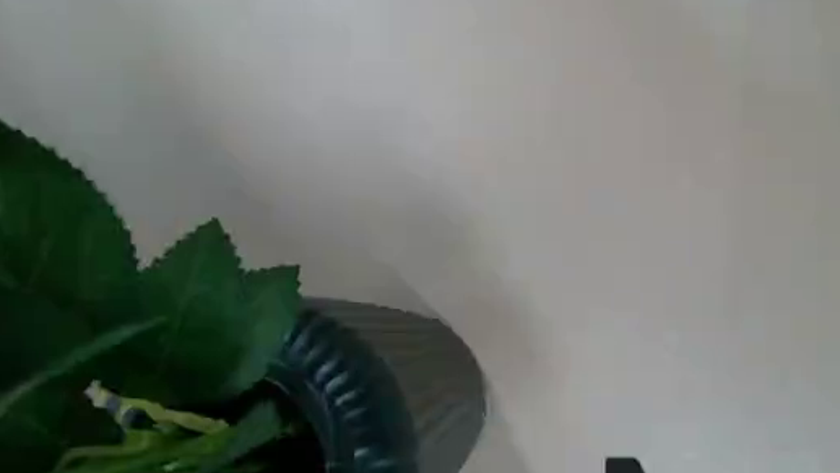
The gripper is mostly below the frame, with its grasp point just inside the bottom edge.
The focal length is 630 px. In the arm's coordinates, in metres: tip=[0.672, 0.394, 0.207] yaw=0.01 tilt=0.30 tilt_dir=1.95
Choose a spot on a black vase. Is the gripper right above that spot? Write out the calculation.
Black vase: at (384, 382)
Spot straight below the gripper: (484, 402)
Offset right in the image ≈ -0.017 m
Offset up in the image ≈ 0.018 m
Image right, in the arm's axes = (cos(yaw), sin(yaw)) = (cos(0.01), sin(0.01)) = (1.000, 0.010)
Image up, in the arm's axes = (-sin(yaw), cos(yaw)) = (-0.010, 1.000)
Move = offset right × image right + offset up × image up = -0.017 × (1.000, 0.010) + 0.018 × (-0.010, 1.000) = (-0.017, 0.018) m
Goal = tip + move = (0.672, 0.394) + (-0.017, 0.018) = (0.655, 0.412) m
Length of the move = √((-0.017)² + 0.018²) = 0.025 m
Lined up (within 0.02 m)? 0.025 ≥ 0.02, so no
